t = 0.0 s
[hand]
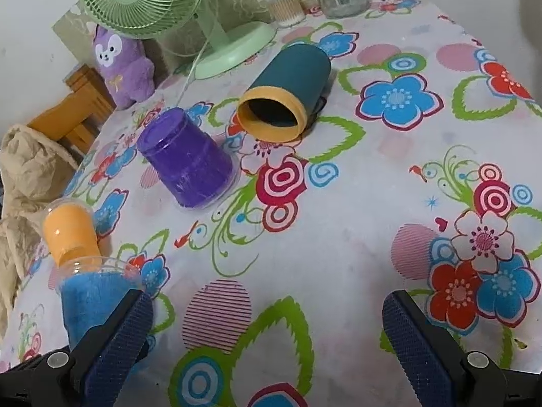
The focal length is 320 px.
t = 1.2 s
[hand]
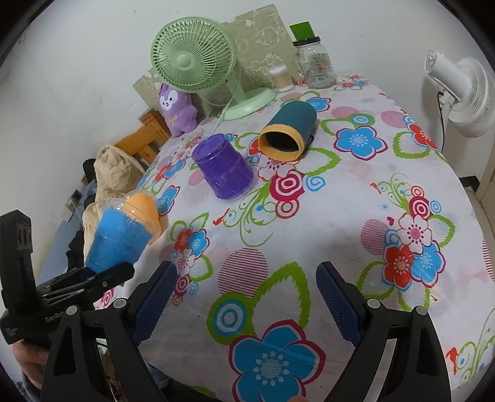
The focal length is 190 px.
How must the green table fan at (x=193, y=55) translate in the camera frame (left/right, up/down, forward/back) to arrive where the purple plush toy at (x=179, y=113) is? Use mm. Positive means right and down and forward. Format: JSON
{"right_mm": -107, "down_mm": 14, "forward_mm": 250}
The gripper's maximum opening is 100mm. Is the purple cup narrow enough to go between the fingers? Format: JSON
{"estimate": true}
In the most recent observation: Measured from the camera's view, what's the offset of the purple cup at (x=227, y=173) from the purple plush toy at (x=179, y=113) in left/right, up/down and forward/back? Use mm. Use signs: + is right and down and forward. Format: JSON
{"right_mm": 198, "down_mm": 279, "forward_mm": -309}
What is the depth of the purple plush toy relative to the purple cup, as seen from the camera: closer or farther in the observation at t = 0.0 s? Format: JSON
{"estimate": "farther"}
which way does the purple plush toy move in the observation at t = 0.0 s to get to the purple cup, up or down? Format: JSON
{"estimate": "down"}
